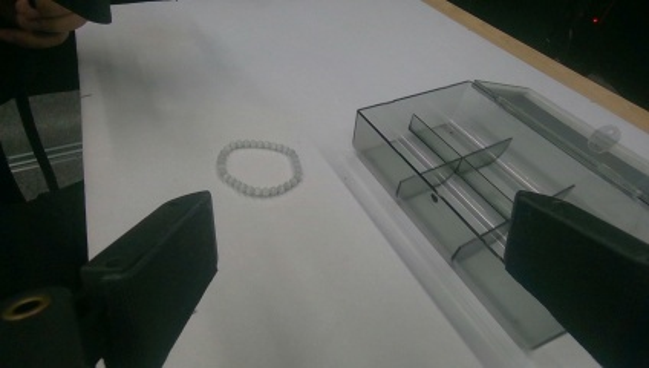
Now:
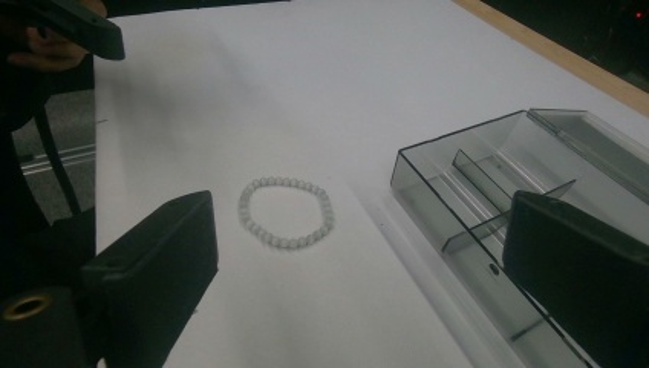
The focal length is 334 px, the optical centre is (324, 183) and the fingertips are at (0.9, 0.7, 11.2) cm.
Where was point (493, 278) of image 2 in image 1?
[433, 205]
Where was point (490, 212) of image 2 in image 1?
[437, 163]
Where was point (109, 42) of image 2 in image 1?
[98, 4]
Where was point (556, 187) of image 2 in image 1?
[494, 144]
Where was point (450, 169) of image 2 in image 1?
[407, 133]
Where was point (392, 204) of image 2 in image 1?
[355, 162]
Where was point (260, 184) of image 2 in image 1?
[237, 146]
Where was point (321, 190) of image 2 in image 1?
[291, 150]
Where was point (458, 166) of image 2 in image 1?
[413, 130]
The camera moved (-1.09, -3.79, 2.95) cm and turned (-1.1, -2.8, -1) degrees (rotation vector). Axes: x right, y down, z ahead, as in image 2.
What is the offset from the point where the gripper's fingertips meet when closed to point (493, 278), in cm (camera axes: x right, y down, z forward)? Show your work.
Same point in image 1: (433, 205)
Lens distortion: small
Corrected for the turn = (433, 205) rotated by (1.1, 2.8, 1) degrees = (451, 201)
Disparity in y = 201 - 278 = -77 px
Pixels from centre = 201 - 183 = 18 px
Depth = (focal length * move down - pixels from centre * move ahead) / disparity = (334 * (-3.79) - 18 * 2.95) / (-77) = (-1265.86 - 53.1) / (-77) = -1318.96 / (-77) = 17.1 cm
Right of the camera ≈ 8.8 cm
Down from the camera ≈ 4.9 cm
From the fingertips = (right, down, depth) - fingertips = (8.8, 4.9, 17.1) - (0.9, 0.7, 11.2) = (7.9, 4.2, 5.9) cm
Is that point where the fingertips would close? no
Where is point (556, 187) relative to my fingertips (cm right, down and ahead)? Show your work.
Same point in image 1: (494, 144)
Lens distortion: small
Corrected for the turn = (494, 144) rotated by (1.1, 2.8, 1) degrees = (516, 140)
Disparity in y = 140 - 187 = -47 px
Pixels from centre = 140 - 183 = -43 px
Depth = (focal length * move down - pixels from centre * move ahead) / disparity = (334 * (-3.79) - (-43) * 2.95) / (-47) = (-1265.86 - (-126.85)) / (-47) = -1139.01 / (-47) = 24.2 cm
Right of the camera ≈ 17.0 cm
Down from the camera ≈ 0.3 cm
From the fingertips = (right, down, depth) - fingertips = (17.0, 0.3, 24.2) - (0.9, 0.7, 11.2) = (16.1, -0.4, 13.0) cm
Is that point where the fingertips would close? no
